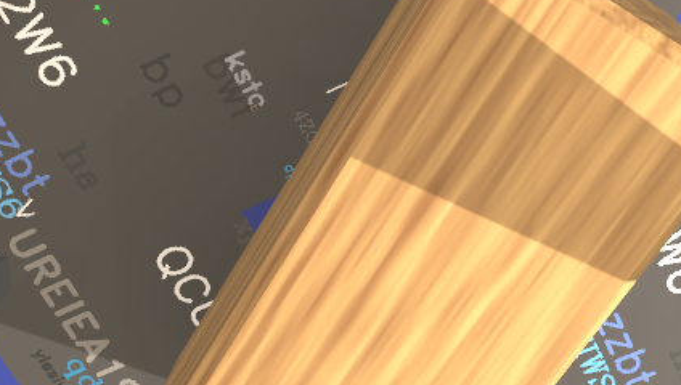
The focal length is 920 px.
**Question:** So how far away from us is the book @ x=219, y=66 in this picture?
A. 353 mm
B. 215 mm
C. 132 mm
D. 578 mm
**Answer:** C. 132 mm

**Question:** The book @ x=219, y=66 is how far from the block @ x=444, y=238?
A. 30 mm
B. 58 mm
**Answer:** B. 58 mm

**Question:** Of the block @ x=444, y=238 and point x=182, y=26, which is a longer way from the camera?
A. the block @ x=444, y=238
B. point x=182, y=26
**Answer:** B. point x=182, y=26

**Question:** how far away is point x=29, y=45 from the camera in this shot
A. 219 mm
B. 587 mm
C. 134 mm
D. 358 mm
**Answer:** C. 134 mm

**Question:** Could you estimate how far point x=105, y=214 is from the camera?
A. 142 mm
B. 89 mm
C. 365 mm
D. 228 mm
**Answer:** A. 142 mm

